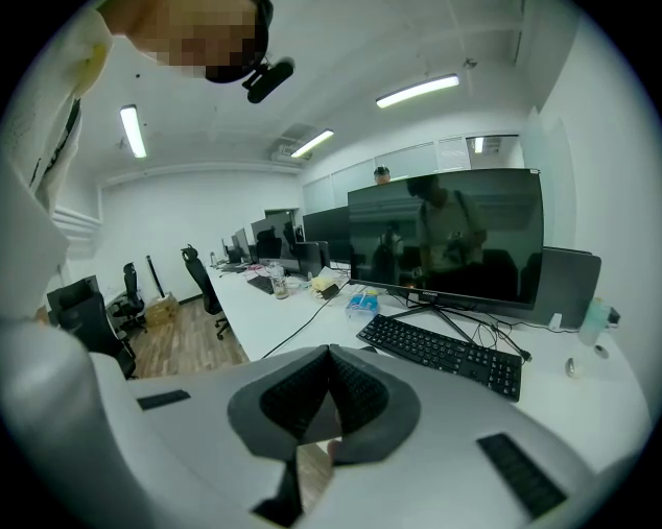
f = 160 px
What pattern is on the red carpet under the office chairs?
It's a brown wood-look floor, not red carpet.
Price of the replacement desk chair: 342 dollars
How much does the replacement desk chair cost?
The replacement desk chair costs 342 dollars.
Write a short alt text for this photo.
A wide-angle view of an office with a long white desk, dark monitors, a keyboard and black chairs.
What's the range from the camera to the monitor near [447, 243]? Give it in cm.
37.5 centimeters
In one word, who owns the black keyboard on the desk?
Unknown
